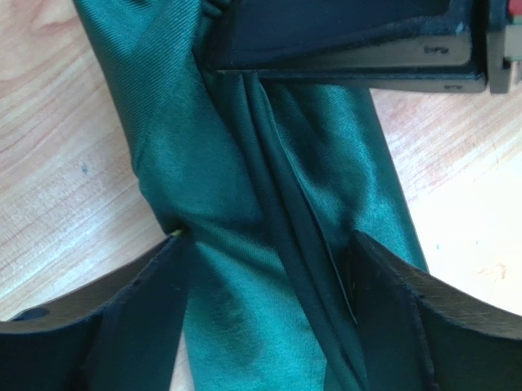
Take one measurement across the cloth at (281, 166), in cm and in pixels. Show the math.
True size ≈ 9.3 cm
Edge pixels: (152, 206), (383, 135)
Apparent size = √((383 − 152)² + (206 − 135)²) = 242 px
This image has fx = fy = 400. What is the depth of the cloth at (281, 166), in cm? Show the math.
Distance from the camera = focal length × true size / apparent size = 400 × 9.3 / 242 = 15.4 cm
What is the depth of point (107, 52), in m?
0.131
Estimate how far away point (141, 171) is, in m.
0.144
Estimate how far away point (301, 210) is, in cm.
14.9
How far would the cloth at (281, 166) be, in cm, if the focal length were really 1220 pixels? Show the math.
Distance from the camera = focal length × true size / apparent size = 1220 × 9.3 / 242 = 46.9 cm
